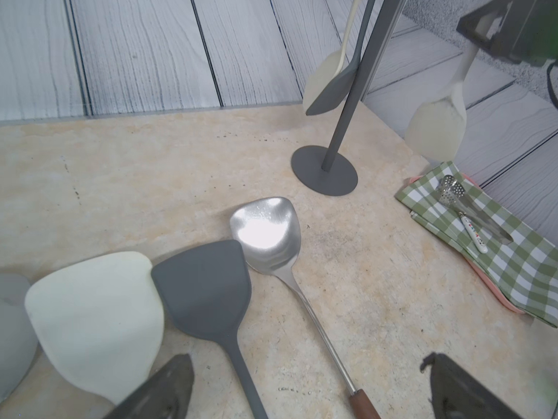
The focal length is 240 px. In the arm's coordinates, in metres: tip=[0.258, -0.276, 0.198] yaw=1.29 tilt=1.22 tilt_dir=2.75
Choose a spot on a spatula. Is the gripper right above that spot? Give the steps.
Spatula: at (201, 280)
Where the gripper would land: (246, 416)
Gap right in the picture: about -0.066 m
Gap up in the picture: about 0.103 m
Picture right, in the arm's axes = (cos(yaw), sin(yaw)) = (cos(1.29), sin(1.29)) = (0.277, 0.961)
Picture up, in the arm's axes = (-sin(yaw), cos(yaw)) = (-0.961, 0.277)
Move = gap right * picture right + gap up * picture up = -0.066 * (0.277, 0.961) + 0.103 * (-0.961, 0.277) = (-0.117, -0.035) m
Goal = tip + move = (0.258, -0.276) + (-0.117, -0.035) = (0.141, -0.311) m
Distance to move = sqrt((-0.117)^2 + (-0.035)^2) = 0.122 m
Lined up (within 0.02 m)? 0.122 >= 0.02, so no
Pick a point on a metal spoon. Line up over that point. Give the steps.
Metal spoon: at (264, 224)
Where the gripper would land: (246, 416)
Gap right in the picture: about -0.009 m (measured in the arm's xy plane; from this camera angle, the point appears right of the landing spot)
Gap up in the picture: about 0.187 m
Picture right, in the arm's axes = (cos(yaw), sin(yaw)) = (cos(1.29), sin(1.29)) = (0.277, 0.961)
Picture up, in the arm's axes = (-sin(yaw), cos(yaw)) = (-0.961, 0.277)
Move = gap right * picture right + gap up * picture up = -0.009 * (0.277, 0.961) + 0.187 * (-0.961, 0.277) = (-0.182, 0.043) m
Goal = tip + move = (0.258, -0.276) + (-0.182, 0.043) = (0.076, -0.233) m
Distance to move = sqrt((-0.182)^2 + 0.043^2) = 0.187 m
Lined up to begin with (within 0.02 m)? 0.187 >= 0.02, so no
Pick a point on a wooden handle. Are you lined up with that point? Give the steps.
Wooden handle: at (363, 409)
Where the gripper would land: (246, 416)
Gap right in the picture: about 0.114 m
Gap up in the picture: about 0.008 m
Picture right, in the arm's axes = (cos(yaw), sin(yaw)) = (cos(1.29), sin(1.29)) = (0.277, 0.961)
Picture up, in the arm's axes = (-sin(yaw), cos(yaw)) = (-0.961, 0.277)
Move = gap right * picture right + gap up * picture up = 0.114 * (0.277, 0.961) + 0.008 * (-0.961, 0.277) = (0.024, 0.112) m
Goal = tip + move = (0.258, -0.276) + (0.024, 0.112) = (0.282, -0.164) m
Distance to move = sqrt(0.024^2 + 0.112^2) = 0.115 m
Lined up (within 0.02 m)? 0.115 >= 0.02, so no
